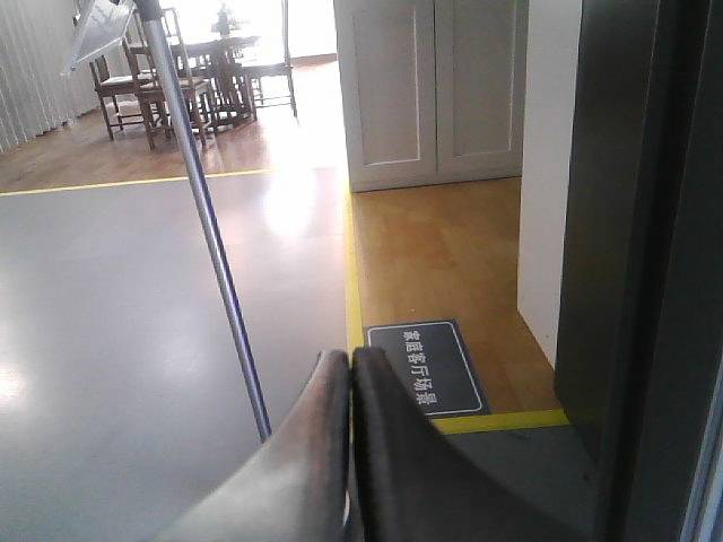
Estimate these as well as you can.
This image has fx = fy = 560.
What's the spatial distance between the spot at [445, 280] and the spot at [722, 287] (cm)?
I'd say 175.3 centimeters.
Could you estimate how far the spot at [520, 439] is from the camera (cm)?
I'd say 132.7 centimeters.
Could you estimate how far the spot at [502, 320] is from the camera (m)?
It's 1.774 meters away.
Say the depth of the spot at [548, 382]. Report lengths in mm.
Depth: 1489 millimeters.
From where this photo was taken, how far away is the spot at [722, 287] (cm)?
Estimated at 29.8 centimeters.
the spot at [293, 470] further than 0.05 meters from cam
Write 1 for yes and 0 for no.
1
